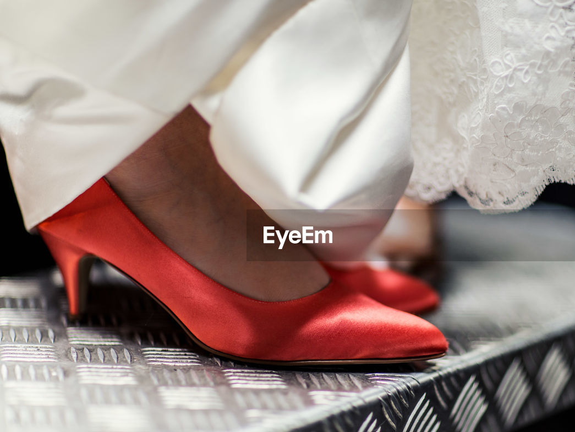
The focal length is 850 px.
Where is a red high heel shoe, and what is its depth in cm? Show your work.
Position in the image: (226, 308)
Endpoints: (38, 226), (438, 356)
Span in the image = √((438 - 38)² + (356 - 226)²) = 421 px
Actual span ≈ 24.0 cm
Depth = focal length × actual span / span in the image = 850 × 24.0 / 421 = 48.5 cm
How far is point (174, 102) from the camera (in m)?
0.43
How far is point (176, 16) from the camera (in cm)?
42.0
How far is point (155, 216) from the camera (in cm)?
49.8
